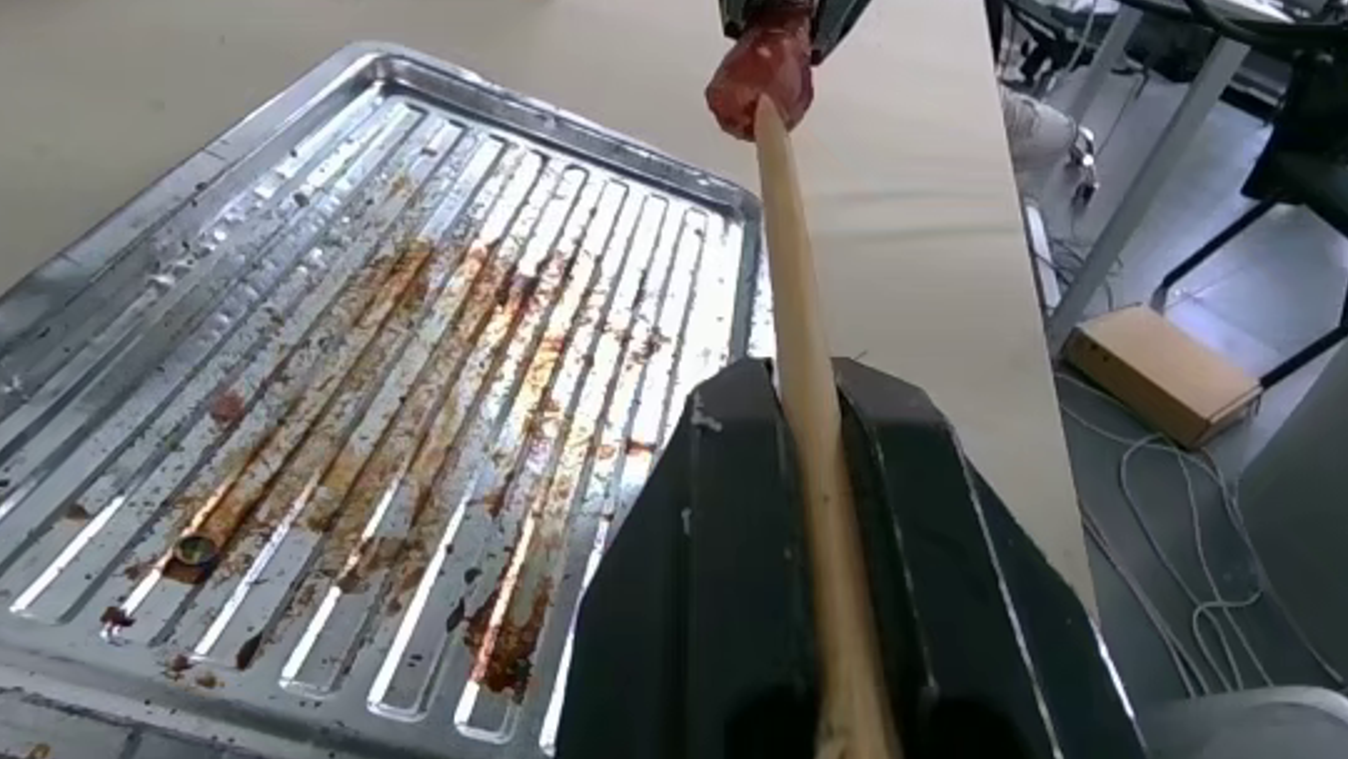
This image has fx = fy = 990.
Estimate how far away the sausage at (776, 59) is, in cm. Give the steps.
Real span: about 1.6 cm
Edges: (737, 40), (811, 77)
Span in pixels = sqrt((811 - 737)^2 + (77 - 40)^2) = 83 px
Distance = focal length * real span / span in pixels = 990 * 1.6 / 83 = 19.1 cm
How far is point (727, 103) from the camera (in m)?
0.180
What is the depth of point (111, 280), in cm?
19.3
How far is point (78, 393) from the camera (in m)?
0.171
